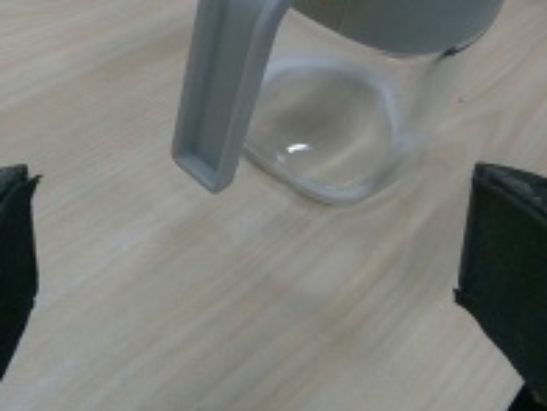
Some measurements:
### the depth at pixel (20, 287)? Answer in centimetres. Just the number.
9.0

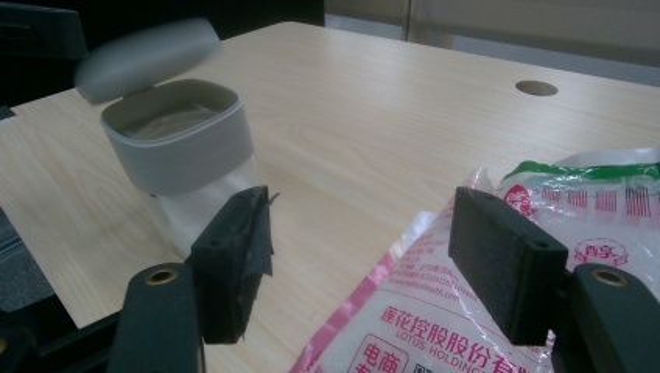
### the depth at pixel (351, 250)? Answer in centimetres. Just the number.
24.3

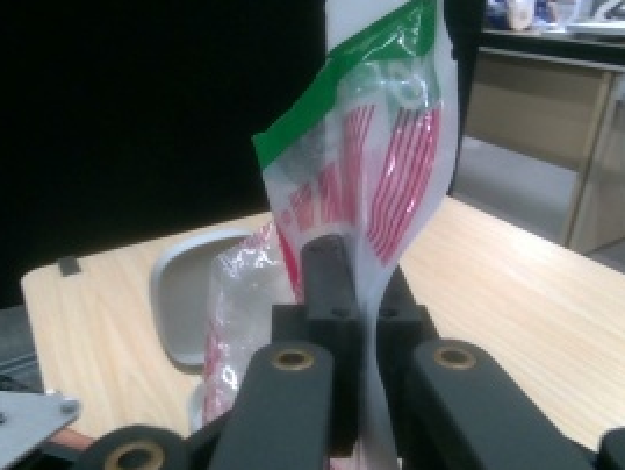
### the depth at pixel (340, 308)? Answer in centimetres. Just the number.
8.4

